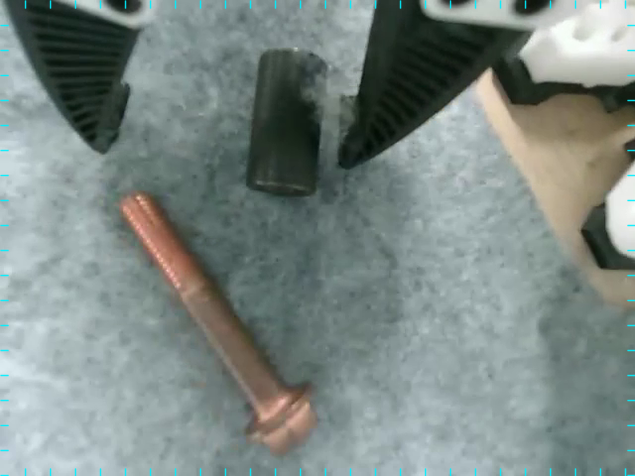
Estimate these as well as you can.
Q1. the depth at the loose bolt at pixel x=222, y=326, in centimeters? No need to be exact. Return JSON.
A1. {"estimate_cm": 11}

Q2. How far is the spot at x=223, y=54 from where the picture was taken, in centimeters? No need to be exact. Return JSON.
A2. {"estimate_cm": 12}

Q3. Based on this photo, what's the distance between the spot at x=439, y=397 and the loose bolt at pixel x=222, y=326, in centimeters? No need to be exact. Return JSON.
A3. {"estimate_cm": 6}

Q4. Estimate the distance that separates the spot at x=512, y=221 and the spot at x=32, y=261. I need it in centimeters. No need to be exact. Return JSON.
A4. {"estimate_cm": 13}

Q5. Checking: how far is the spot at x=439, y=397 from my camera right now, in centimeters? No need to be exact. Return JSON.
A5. {"estimate_cm": 12}

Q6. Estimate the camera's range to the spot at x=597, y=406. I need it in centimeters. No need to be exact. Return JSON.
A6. {"estimate_cm": 12}

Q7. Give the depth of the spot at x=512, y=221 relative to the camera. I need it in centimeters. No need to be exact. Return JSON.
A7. {"estimate_cm": 12}

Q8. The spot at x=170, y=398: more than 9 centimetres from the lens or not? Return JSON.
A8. {"estimate": true}

